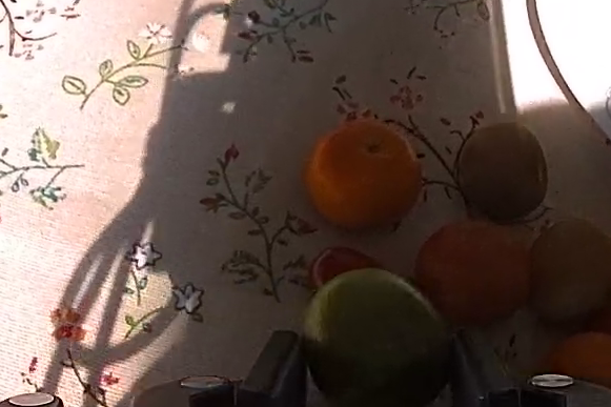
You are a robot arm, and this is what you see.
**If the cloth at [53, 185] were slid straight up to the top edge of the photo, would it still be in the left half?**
yes

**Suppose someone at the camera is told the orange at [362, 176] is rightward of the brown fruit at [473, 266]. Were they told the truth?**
no

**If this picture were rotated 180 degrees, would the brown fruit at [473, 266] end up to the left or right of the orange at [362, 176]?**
left

